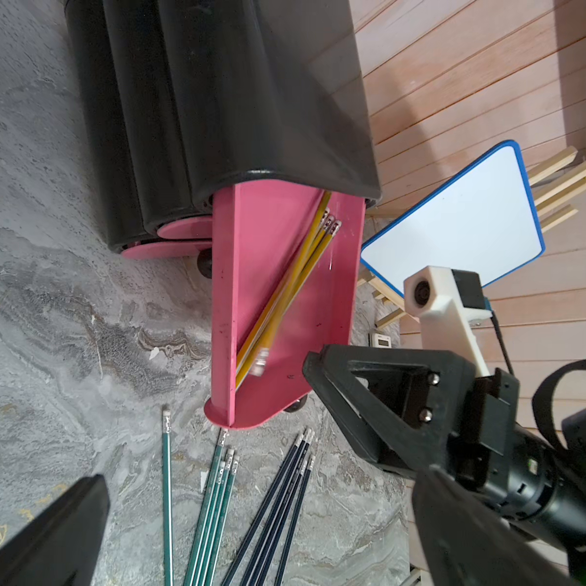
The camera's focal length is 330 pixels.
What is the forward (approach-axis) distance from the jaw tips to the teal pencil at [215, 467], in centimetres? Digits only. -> 16.5
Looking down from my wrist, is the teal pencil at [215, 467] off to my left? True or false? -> True
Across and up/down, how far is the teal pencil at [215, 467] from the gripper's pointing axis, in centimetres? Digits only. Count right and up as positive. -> -4.5, -20.7
